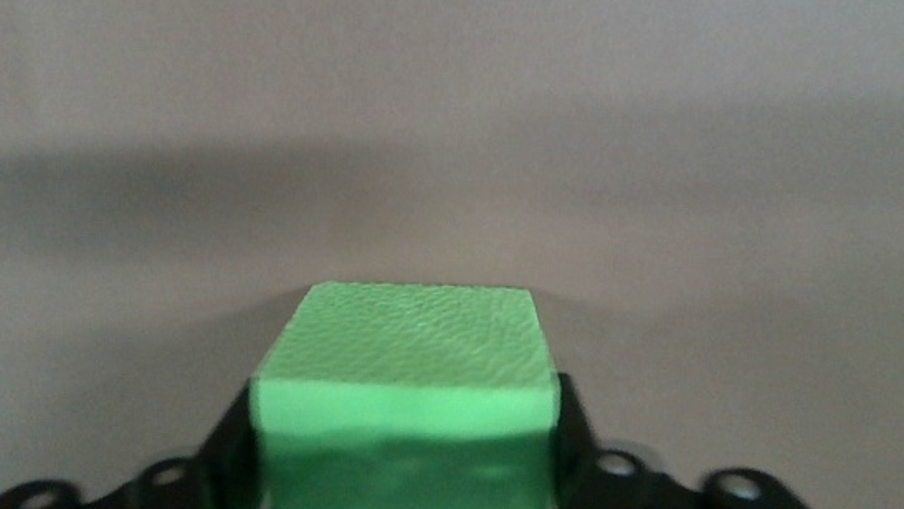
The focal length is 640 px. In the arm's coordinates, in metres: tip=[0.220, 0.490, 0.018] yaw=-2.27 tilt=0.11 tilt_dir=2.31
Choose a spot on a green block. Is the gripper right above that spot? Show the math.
Green block: pixel (404, 412)
Going straight down, the gripper lands at: (411, 397)
Error right in the picture ~ 0.002 m
Error up in the picture ~ 0.019 m (measured parallel to the ground, though from here the point appears below the landing spot)
Picture right, in the arm's axes = (cos(yaw), sin(yaw)) = (cos(-2.27), sin(-2.27)) = (-0.644, -0.765)
Picture up, in the arm's axes = (-sin(yaw), cos(yaw)) = (0.765, -0.644)
Move = error right * picture right + error up * picture up = 0.002 * (-0.644, -0.765) + 0.019 * (0.765, -0.644) = (0.013, -0.014) m
Target = tip + move = (0.220, 0.490) + (0.013, -0.014) = (0.233, 0.476) m
Length of the move = sqrt(0.013**2 + (-0.014)**2) = 0.019 m
Lined up (within 0.02 m)? 0.019 < 0.02, so yes
